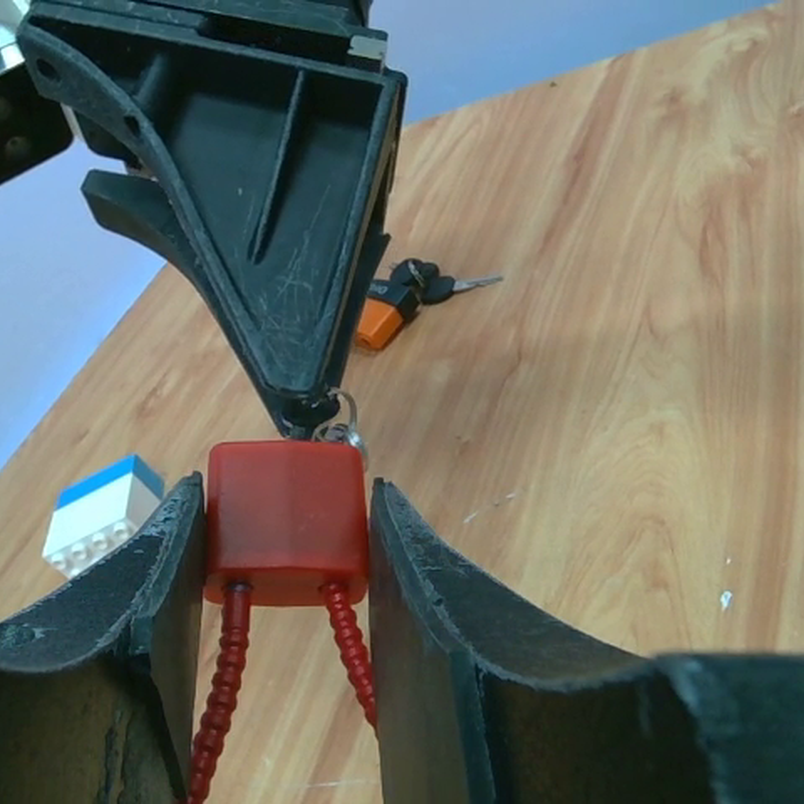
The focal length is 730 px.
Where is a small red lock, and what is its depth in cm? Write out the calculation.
Position in the image: (285, 484)
Edges: (287, 441), (287, 605)
Apparent span = 605 − 441 = 164 px
Actual span ≈ 3.4 cm
Distance from the camera = focal length × actual span ÷ apparent span = 730 × 3.4 ÷ 164 = 15.1 cm
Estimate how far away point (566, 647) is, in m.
0.070
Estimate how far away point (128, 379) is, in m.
0.632
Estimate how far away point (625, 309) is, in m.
0.374
